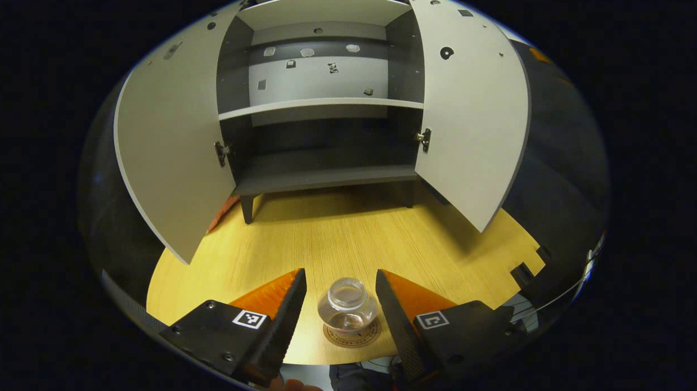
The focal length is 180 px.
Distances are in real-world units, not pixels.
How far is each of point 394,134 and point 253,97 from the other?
506 mm

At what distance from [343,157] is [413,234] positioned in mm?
290

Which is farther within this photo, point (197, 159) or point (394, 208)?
point (394, 208)

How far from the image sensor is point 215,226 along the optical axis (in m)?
0.40

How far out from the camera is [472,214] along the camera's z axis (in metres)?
0.24

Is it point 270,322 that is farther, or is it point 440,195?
point 440,195

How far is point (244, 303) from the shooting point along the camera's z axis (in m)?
0.08

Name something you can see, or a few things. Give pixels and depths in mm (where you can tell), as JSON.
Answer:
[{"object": "pale shelf", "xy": [321, 102], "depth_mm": 289}, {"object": "round coaster", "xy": [353, 338]}, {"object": "desk", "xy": [321, 240], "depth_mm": 377}, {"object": "bottle", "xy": [347, 306]}]

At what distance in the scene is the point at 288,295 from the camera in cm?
9.6

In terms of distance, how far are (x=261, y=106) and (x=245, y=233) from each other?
33.3 centimetres

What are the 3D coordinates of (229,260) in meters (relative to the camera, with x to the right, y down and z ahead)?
(-0.262, 0.162, 0.310)

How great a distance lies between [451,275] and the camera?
27.9 centimetres

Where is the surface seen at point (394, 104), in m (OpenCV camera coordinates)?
(0.093, -0.208, 0.311)

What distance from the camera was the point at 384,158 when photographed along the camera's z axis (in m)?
0.47

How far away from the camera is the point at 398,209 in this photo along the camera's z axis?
0.47 meters

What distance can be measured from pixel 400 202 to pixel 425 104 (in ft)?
1.00

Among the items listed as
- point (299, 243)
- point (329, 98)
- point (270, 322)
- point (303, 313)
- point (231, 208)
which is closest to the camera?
point (270, 322)

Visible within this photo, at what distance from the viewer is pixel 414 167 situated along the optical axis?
1.403 feet
